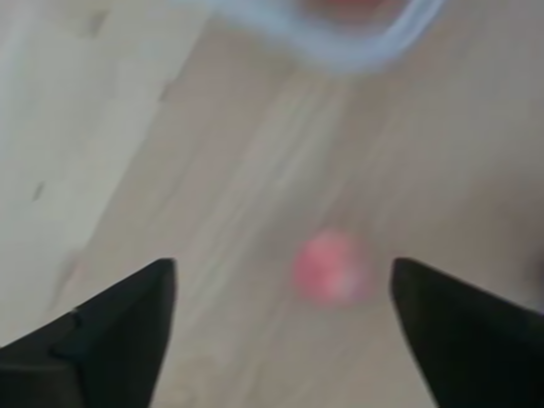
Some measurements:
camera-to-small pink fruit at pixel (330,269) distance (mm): 184
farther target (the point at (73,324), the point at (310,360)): point at (310,360)
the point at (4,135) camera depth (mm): 205
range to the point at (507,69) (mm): 168
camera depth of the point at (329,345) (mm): 187
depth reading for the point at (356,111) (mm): 178
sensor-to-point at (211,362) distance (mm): 196
